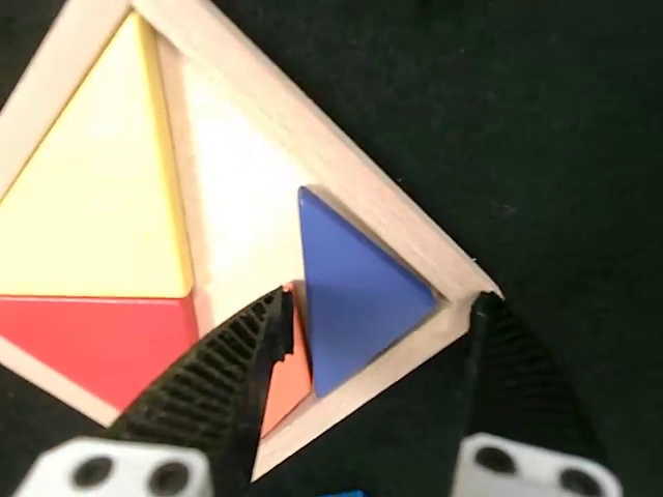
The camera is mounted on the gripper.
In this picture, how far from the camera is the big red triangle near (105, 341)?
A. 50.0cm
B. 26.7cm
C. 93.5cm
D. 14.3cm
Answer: D
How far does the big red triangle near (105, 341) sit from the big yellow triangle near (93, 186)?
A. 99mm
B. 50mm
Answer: B
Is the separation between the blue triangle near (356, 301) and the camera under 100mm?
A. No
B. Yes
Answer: A
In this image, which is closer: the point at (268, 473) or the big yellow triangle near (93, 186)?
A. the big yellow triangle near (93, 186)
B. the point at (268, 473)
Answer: A
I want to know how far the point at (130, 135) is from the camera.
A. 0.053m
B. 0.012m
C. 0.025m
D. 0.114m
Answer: D
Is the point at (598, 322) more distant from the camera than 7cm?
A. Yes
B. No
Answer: A
